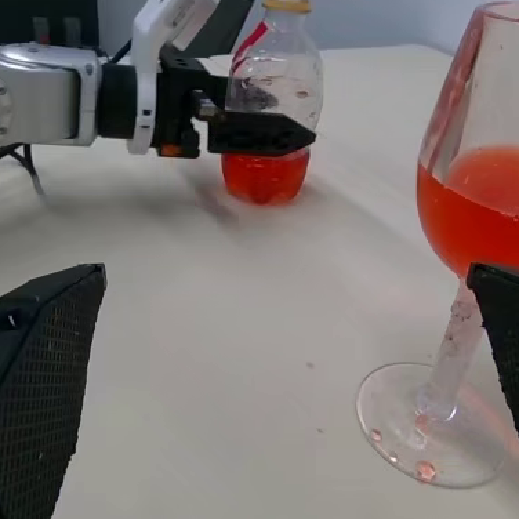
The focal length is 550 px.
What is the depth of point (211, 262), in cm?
34.1
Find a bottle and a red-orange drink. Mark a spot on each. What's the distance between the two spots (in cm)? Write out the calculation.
Bottle: pixel (276, 65), depth ≈ 34.4 cm
Red-orange drink: pixel (261, 180), depth ≈ 38.5 cm
Difference across the image ≈ 6.9 cm
Depth difference = 38.5 − 34.4 = 4.1 cm
Total distance = √(difference across the image² + depth difference²) = √(6.9² + 4.1²) = 8.0 cm
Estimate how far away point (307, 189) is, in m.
0.434
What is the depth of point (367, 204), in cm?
42.3
